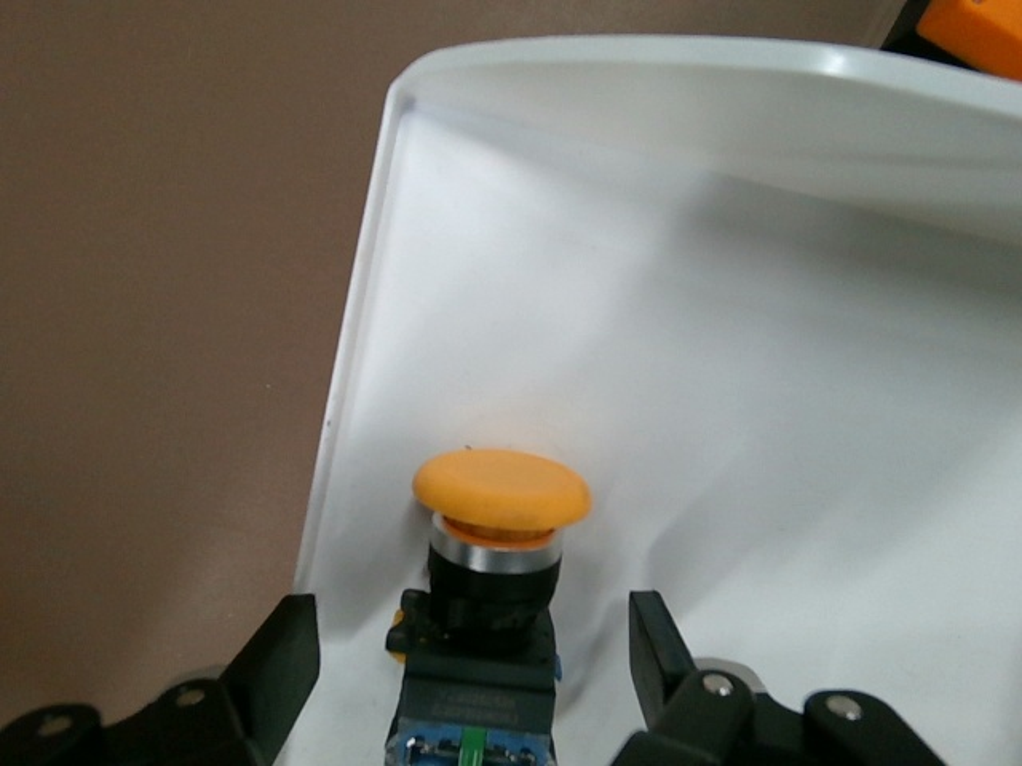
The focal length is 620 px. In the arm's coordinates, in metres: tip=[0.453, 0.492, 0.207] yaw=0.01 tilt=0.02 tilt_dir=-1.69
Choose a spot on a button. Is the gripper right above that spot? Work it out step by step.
Button: at (497, 562)
Going straight down, the gripper lands at: (474, 610)
Gap right in the picture: about 0.007 m
Gap up in the picture: about 0.024 m
Picture right, in the arm's axes = (cos(yaw), sin(yaw)) = (cos(0.01), sin(0.01)) = (1.000, 0.010)
Picture up, in the arm's axes = (-sin(yaw), cos(yaw)) = (-0.010, 1.000)
Move = gap right * picture right + gap up * picture up = 0.007 * (1.000, 0.010) + 0.024 * (-0.010, 1.000) = (0.007, 0.024) m
Target = tip + move = (0.453, 0.492) + (0.007, 0.024) = (0.460, 0.516) m
Length of the move = sqrt(0.007^2 + 0.024^2) = 0.025 m
Lined up (within 0.02 m)? 0.025 >= 0.02, so no
